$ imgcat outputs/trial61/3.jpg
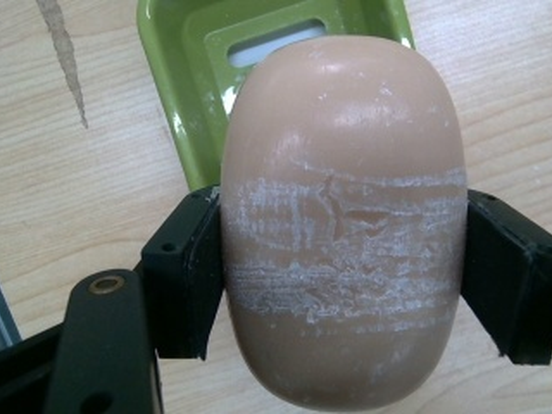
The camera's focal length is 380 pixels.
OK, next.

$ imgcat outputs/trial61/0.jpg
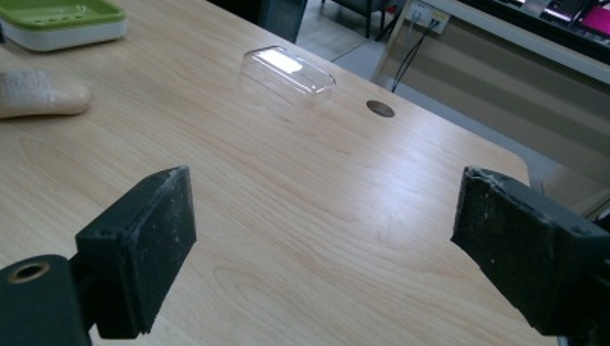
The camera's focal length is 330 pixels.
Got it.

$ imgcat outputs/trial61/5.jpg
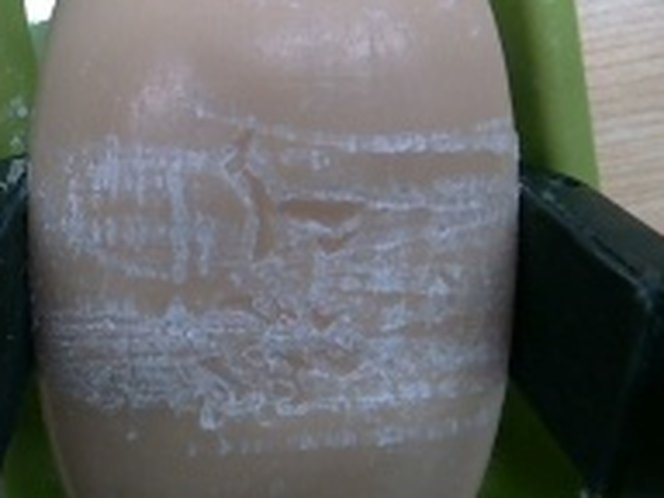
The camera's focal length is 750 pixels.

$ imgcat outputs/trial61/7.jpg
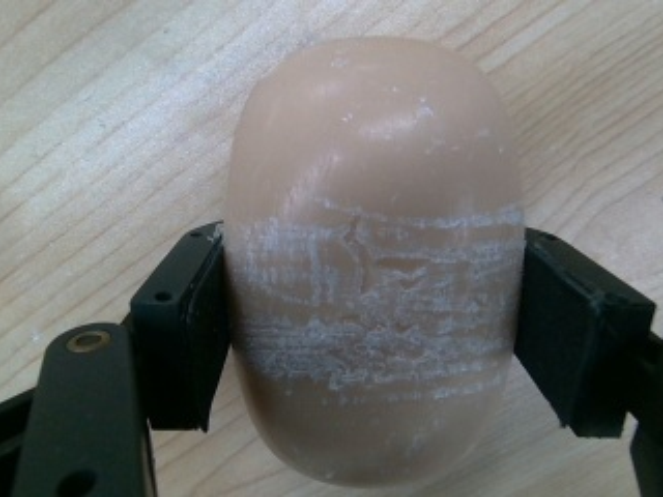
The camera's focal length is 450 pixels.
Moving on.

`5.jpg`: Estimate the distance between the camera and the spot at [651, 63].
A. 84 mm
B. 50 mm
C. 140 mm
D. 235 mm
C

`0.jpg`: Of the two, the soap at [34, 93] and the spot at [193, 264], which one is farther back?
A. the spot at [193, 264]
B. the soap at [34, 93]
B

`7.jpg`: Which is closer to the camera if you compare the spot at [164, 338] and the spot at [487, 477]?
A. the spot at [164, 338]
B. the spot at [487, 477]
A

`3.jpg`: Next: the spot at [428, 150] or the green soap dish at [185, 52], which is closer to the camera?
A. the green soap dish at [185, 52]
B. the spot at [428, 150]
B

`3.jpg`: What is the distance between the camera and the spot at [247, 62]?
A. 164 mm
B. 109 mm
A

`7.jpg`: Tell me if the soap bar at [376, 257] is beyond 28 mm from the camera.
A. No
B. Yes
B

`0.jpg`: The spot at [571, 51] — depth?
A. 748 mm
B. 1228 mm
B

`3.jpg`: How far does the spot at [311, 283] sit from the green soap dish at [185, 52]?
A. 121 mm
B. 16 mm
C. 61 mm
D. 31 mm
A

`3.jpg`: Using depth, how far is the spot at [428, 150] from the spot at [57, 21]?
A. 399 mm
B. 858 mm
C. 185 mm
C

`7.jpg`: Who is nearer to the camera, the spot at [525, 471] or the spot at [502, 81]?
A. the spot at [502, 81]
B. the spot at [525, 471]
A

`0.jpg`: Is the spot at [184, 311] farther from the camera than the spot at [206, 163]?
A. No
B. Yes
A

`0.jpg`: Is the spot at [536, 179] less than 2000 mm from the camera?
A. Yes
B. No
A

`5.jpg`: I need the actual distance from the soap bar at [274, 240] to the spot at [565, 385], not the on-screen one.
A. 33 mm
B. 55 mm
A

